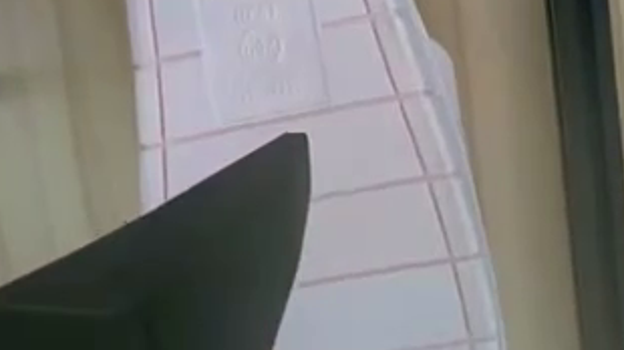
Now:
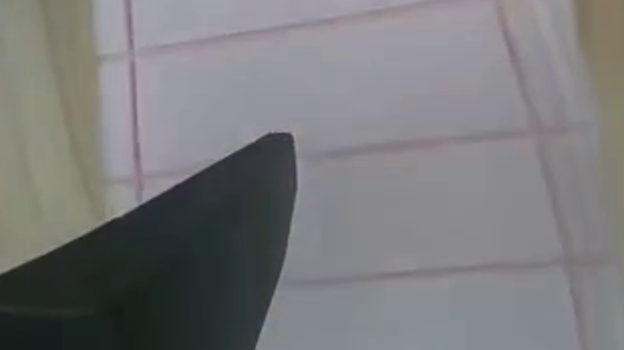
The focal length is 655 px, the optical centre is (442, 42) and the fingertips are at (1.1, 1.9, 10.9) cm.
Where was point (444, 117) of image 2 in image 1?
[369, 174]
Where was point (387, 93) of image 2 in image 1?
[332, 161]
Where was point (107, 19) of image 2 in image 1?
[148, 121]
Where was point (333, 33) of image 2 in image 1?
[295, 124]
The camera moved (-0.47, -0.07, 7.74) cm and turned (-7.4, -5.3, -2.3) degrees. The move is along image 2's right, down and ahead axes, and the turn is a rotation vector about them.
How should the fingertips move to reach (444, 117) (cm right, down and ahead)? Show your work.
In image 1: (369, 174)
Lens distortion: small
Without the rotation = (369, 174) rotated by (7.4, 5.3, 2.3) degrees = (427, 85)
Parallax in y = 85 - 117 = -32 px
Pixels from centre = 85 - 42 = 43 px
Depth = (focal length * move down - pixels from centre * move ahead) / parallax = (655 * (-0.07) - 43 * 7.74) / (-32) = (-45.85 - 332.82) / (-32) = -378.67 / (-32) = 11.8 cm
Right of the camera = (x - centre x) * depth / focal length = (444 - 442) * 11.8 / 655 = 0.0 cm
Down from the camera = (y - centre y) * depth / focal length = (117 - 42) * 11.8 / 655 = 1.4 cm
Offset = (right, down, depth) - fingertips = (0.0, 1.4, 11.8) - (1.1, 1.9, 10.9) = (-1.1, -0.5, 0.9) cm
Is that point where the fingertips would close? maybe
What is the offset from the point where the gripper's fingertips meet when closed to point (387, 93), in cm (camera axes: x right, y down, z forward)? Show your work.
In image 1: (332, 161)
Lens distortion: small
Without the rotation = (332, 161) rotated by (7.4, 5.3, 2.3) degrees = (392, 71)
Parallax in y = 71 - 93 = -22 px
Pixels from centre = 71 - 42 = 29 px
Depth = (focal length * move down - pixels from centre * move ahead) / parallax = (655 * (-0.07) - 29 * 7.74) / (-22) = (-45.85 - 224.46) / (-22) = -270.31 / (-22) = 12.3 cm
Right of the camera = (x - centre x) * depth / focal length = (387 - 442) * 12.3 / 655 = -1.0 cm
Down from the camera = (y - centre y) * depth / focal length = (93 - 42) * 12.3 / 655 = 1.0 cm
Offset = (right, down, depth) - fingertips = (-1.0, 1.0, 12.3) - (1.1, 1.9, 10.9) = (-2.1, -0.9, 1.4) cm
Is that point where the fingertips would close? no
